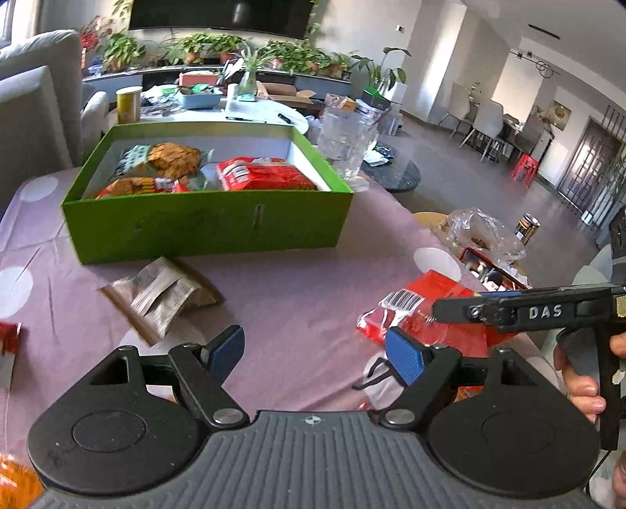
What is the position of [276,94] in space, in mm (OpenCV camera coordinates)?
(-309, -1398, 2129)

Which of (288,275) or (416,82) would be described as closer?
(288,275)

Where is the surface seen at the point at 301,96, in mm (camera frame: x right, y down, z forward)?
(-106, -1433, 2242)

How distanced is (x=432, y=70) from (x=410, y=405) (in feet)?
15.219

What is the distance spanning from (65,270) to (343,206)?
287 mm

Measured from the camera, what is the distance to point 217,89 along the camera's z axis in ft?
3.493

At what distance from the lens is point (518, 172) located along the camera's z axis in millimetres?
3600

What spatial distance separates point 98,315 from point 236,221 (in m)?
0.148

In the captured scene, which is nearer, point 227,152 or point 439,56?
point 227,152

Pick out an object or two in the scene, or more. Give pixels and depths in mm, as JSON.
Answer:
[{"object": "brown pack", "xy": [164, 294], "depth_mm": 199}, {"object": "green box", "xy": [204, 227], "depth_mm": 246}]

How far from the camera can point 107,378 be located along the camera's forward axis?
0.067 metres

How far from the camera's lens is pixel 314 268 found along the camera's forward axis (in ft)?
0.961

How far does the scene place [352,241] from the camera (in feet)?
1.117

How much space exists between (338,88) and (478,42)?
9.643ft

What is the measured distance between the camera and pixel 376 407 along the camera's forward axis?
196 millimetres

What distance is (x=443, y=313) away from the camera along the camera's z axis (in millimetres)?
186

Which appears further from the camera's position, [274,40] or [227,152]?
[274,40]

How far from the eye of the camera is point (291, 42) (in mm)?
2161
